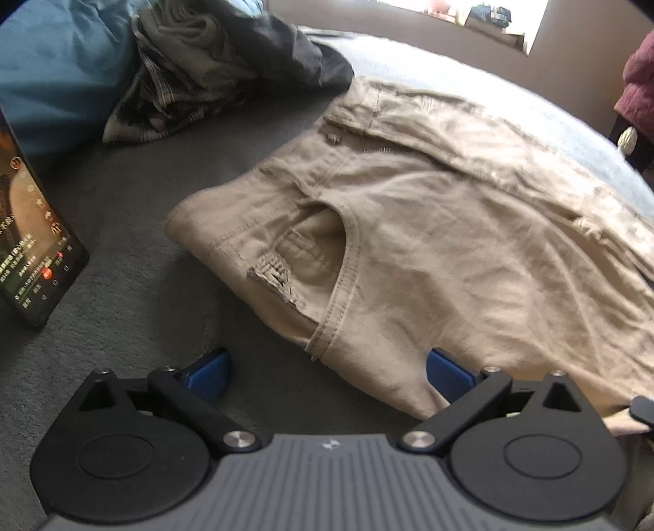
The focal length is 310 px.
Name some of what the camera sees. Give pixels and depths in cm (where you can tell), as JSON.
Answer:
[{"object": "grey bed cover", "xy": [135, 196], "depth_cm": 20.4}, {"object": "blue pillow", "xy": [57, 69]}, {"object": "phone", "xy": [29, 228]}]

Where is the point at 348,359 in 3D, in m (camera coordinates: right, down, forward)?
(0.009, 0.038, 0.137)

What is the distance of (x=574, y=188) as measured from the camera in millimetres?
299

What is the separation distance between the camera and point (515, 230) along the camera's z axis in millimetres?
213

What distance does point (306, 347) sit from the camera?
138 mm

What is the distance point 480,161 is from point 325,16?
1574mm

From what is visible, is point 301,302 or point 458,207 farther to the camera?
point 458,207

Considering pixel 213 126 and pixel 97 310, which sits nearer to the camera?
pixel 97 310

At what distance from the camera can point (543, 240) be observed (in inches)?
8.18

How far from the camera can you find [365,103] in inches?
12.50

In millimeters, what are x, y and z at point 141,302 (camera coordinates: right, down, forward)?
(-110, 15, 155)

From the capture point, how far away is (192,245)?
0.154 meters

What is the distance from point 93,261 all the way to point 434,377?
22.2cm

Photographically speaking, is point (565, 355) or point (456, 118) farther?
point (456, 118)

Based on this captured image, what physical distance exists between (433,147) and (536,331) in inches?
7.58

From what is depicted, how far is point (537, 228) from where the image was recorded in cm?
21.3

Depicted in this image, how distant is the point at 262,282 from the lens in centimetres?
14.7

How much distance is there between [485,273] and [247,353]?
161 mm
